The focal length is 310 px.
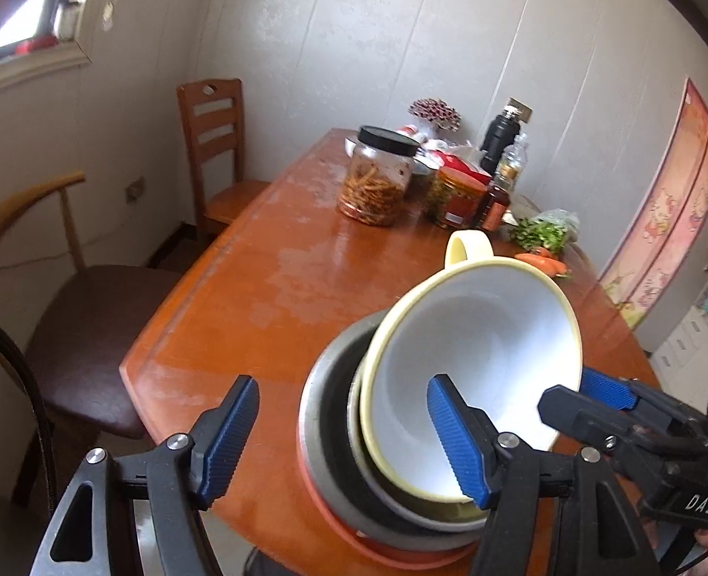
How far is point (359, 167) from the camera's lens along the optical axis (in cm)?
41.8

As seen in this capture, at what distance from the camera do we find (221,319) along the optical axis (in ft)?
0.82

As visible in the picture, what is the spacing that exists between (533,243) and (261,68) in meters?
1.18

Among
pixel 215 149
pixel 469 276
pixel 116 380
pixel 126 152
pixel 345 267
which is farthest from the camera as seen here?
pixel 215 149

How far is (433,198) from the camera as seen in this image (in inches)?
20.86

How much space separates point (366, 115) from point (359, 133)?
0.85 m

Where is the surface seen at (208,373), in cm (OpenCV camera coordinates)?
(-11.0, 6.4, 20.6)

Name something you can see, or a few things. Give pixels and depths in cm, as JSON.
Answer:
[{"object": "tilted yellow bowl", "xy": [488, 350], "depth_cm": 13.8}, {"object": "brown-seated chair", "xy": [91, 330], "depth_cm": 48.3}, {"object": "wooden chair", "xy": [215, 151], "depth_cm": 98.6}, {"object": "orange table", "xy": [274, 276], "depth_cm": 31.3}, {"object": "orange plate", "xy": [398, 554], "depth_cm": 11.8}]

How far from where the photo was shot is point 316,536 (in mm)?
137

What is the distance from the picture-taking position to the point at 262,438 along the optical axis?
0.593ft

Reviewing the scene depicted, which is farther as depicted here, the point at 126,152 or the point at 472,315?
the point at 126,152

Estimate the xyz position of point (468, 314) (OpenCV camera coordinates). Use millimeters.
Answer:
(52, 12, 132)

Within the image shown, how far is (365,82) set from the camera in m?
1.01

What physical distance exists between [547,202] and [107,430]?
1.81 m

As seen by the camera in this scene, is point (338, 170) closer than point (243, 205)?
Yes

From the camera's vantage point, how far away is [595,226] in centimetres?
128.6

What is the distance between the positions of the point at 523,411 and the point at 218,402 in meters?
0.20

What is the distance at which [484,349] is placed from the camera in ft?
0.45
